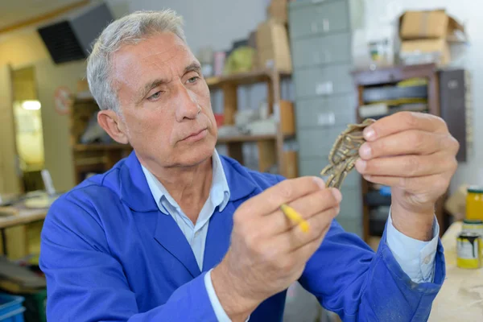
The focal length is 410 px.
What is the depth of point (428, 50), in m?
3.072
